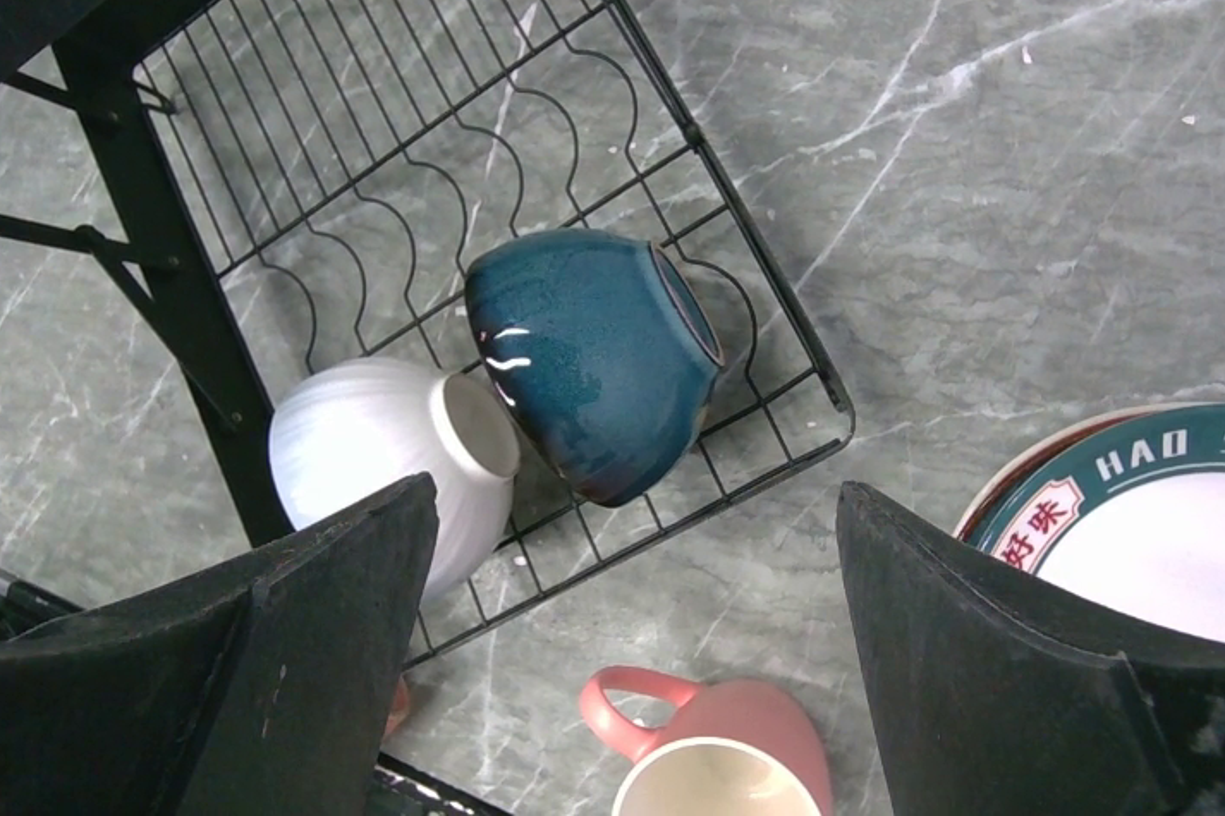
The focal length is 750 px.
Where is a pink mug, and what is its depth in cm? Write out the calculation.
Pixel: (736, 780)
Edges: (603, 741), (818, 741)
Apparent span = 818 - 603 = 215 px
Real span ~ 9.4 cm
Distance = focal length * real span / apparent span = 750 * 9.4 / 215 = 32.8 cm
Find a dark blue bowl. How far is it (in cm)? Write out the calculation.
Pixel: (600, 347)
Edges: (533, 235), (667, 469)
Apparent span = sqrt((667 - 533)**2 + (469 - 235)**2) = 270 px
Real span ~ 10.6 cm
Distance = focal length * real span / apparent span = 750 * 10.6 / 270 = 29.4 cm
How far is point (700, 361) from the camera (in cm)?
29.0
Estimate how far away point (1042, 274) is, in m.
0.348
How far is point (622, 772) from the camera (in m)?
0.390
